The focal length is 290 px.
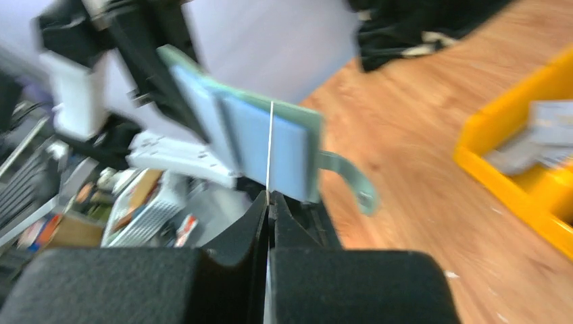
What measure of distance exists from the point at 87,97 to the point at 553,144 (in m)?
0.60

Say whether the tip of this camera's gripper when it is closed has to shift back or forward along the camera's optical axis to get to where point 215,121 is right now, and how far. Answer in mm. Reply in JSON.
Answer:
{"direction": "forward", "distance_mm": 74}

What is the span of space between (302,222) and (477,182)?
0.30 m

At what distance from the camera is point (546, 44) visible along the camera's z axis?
43.8cm

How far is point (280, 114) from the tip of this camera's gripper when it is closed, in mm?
58

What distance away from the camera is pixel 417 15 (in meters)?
0.53

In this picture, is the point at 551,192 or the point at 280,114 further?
the point at 551,192

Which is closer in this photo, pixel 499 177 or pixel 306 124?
pixel 306 124

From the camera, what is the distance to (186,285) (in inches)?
1.26

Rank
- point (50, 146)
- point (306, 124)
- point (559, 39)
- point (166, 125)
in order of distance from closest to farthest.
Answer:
point (306, 124)
point (559, 39)
point (50, 146)
point (166, 125)

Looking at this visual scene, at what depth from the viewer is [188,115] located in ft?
0.83

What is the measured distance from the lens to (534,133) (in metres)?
0.35

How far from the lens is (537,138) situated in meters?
0.34

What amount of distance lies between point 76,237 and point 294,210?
159.65 inches

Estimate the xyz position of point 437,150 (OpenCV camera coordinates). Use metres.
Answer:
(0.246, -0.015, 0.463)

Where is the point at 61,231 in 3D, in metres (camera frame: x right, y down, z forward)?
(-2.694, 0.866, 3.482)

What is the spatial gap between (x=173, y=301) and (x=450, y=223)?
1.446 feet

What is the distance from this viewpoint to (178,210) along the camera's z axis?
906 millimetres

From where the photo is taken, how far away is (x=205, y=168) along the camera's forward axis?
0.52 m

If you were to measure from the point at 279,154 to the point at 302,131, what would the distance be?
0.03 meters

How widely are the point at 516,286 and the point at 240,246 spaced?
377 mm

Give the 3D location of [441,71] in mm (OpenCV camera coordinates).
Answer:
(296, -168, 542)

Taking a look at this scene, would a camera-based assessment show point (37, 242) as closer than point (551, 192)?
No

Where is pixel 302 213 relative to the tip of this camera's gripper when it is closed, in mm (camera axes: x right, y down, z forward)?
(43, 87, 432)

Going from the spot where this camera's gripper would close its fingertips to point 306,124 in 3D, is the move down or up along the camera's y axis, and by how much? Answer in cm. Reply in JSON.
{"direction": "up", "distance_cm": 4.1}

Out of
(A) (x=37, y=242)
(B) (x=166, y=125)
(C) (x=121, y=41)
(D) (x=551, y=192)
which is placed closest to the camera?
(C) (x=121, y=41)

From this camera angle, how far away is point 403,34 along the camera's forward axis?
570 mm
